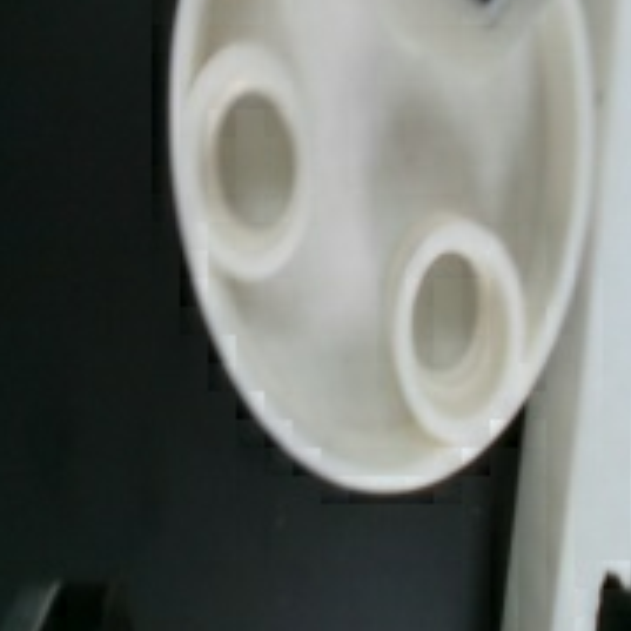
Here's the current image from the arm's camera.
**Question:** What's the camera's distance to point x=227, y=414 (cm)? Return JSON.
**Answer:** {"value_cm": 17.1}

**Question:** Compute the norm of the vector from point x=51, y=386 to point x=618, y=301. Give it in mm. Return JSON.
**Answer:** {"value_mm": 159}

